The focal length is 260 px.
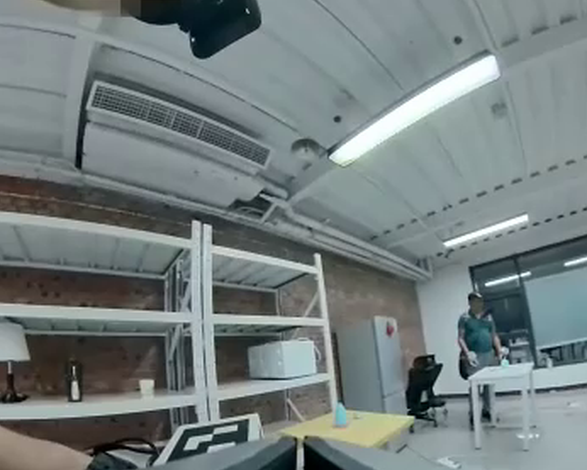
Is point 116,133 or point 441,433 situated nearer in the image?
point 116,133

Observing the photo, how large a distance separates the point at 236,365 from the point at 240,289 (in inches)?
27.81

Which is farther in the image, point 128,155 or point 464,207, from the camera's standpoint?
point 464,207

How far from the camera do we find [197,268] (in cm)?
138.1

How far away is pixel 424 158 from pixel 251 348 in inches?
96.48

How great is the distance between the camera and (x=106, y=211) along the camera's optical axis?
71.69 inches

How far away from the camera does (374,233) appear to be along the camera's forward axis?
3970 mm

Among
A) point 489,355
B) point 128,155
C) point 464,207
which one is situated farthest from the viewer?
point 464,207

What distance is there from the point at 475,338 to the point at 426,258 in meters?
2.53

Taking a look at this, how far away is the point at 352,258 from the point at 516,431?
316.4cm

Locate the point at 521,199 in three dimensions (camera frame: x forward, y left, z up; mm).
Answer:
(2943, -3109, 701)

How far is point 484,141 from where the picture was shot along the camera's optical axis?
87.41 inches

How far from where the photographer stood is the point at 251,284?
232.6cm

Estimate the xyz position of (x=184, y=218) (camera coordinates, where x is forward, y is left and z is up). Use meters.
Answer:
(2.257, 0.976, 0.183)

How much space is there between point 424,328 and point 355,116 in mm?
4525

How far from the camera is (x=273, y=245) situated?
9.397ft

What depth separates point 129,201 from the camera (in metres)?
1.99

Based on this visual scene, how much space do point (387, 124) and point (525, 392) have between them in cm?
261.0

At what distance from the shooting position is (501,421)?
84.96 inches

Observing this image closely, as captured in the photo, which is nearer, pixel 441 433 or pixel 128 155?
pixel 128 155

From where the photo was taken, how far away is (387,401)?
7.044 feet

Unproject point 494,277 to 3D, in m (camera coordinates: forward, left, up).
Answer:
(4.234, -3.953, -0.600)

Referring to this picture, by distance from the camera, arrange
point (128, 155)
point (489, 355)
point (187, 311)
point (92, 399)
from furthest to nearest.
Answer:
point (489, 355) → point (128, 155) → point (187, 311) → point (92, 399)
